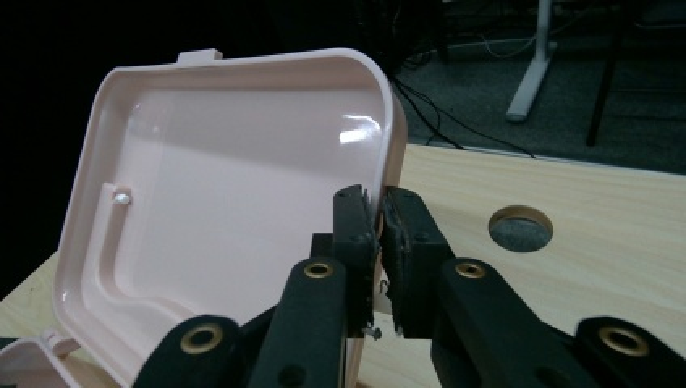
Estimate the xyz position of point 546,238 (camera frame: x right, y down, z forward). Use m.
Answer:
(0.170, 0.038, 0.292)

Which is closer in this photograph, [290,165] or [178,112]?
[290,165]

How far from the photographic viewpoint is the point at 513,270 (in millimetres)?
274

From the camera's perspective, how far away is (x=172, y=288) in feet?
0.694

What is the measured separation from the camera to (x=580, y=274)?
0.844 ft

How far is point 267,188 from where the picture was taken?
0.186m

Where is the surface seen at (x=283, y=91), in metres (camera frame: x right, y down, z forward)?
(-0.031, -0.055, 0.188)

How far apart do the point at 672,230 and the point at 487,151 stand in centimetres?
102.2

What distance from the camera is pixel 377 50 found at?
1.703 m

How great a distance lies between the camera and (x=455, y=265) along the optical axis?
0.071 m

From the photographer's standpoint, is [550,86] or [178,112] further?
[550,86]

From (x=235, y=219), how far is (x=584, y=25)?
1.868 metres

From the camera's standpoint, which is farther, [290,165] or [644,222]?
[644,222]

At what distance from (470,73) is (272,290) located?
162.4 cm

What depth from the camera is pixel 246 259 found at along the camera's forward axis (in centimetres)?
18.6

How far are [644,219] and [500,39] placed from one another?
65.04 inches

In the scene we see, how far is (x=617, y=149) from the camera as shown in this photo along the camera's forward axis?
1.070 meters

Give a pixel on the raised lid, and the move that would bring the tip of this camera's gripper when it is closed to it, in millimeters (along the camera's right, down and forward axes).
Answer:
[235,201], offset (-68, -2, 84)
